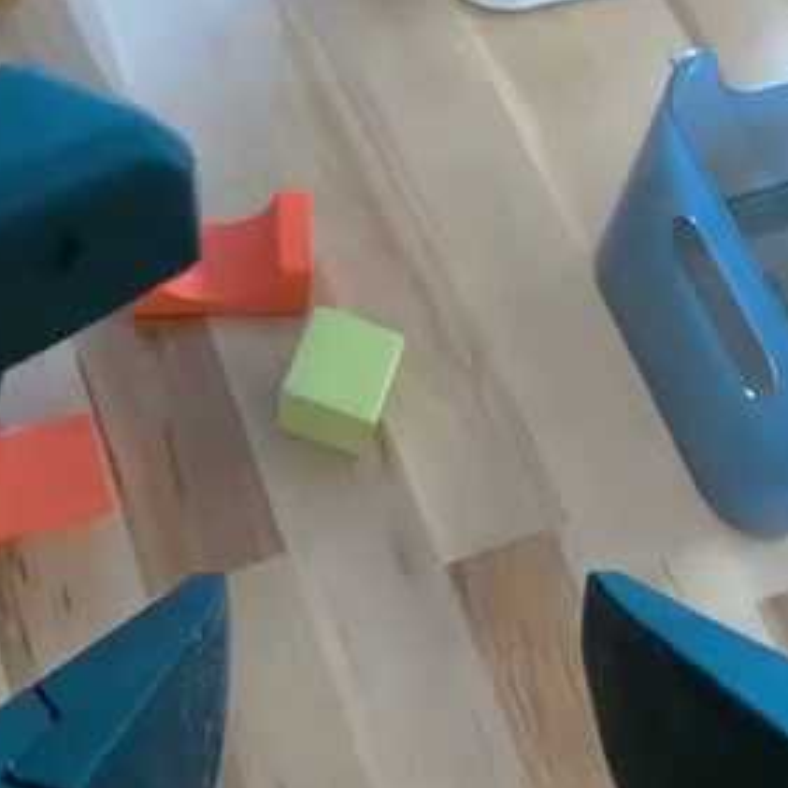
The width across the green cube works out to 3.1 cm.
